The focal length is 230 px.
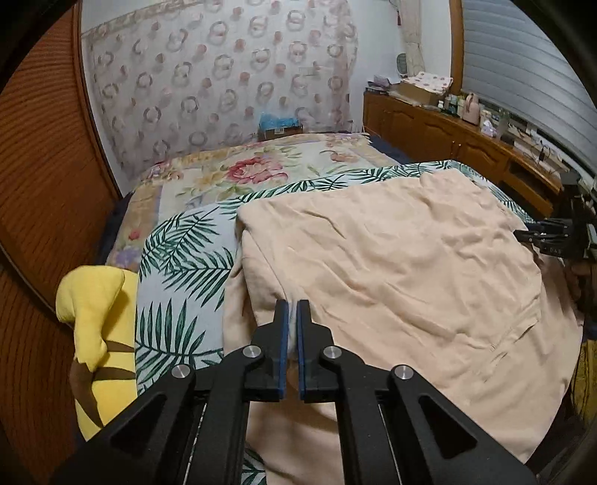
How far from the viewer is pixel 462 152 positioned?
3.474 feet

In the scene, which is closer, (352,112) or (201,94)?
(201,94)

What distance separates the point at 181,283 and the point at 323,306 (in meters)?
0.14

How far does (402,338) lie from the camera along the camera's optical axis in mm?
162

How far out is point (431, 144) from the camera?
4.232ft

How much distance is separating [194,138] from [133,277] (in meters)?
1.61

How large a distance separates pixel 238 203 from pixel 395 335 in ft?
0.83

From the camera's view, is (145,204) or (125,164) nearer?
(145,204)

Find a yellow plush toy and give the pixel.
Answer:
(95, 328)

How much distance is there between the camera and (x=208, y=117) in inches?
59.62

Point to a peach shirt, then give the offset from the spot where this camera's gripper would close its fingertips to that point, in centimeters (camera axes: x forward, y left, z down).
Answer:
[392,269], offset (7.7, -9.6, -1.8)

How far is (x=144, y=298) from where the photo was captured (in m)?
0.21

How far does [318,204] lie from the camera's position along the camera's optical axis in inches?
10.74

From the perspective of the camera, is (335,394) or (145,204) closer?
(335,394)

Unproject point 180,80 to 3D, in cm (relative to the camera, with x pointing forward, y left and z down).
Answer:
(122.1, 84.0, -128.4)

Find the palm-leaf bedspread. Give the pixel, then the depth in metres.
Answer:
(175, 284), 0.218 metres

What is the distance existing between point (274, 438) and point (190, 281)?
0.17 metres

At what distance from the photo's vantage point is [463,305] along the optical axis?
0.581ft

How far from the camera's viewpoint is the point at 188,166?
101.9cm

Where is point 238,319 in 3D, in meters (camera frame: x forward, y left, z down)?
(0.177, 0.043, 0.055)
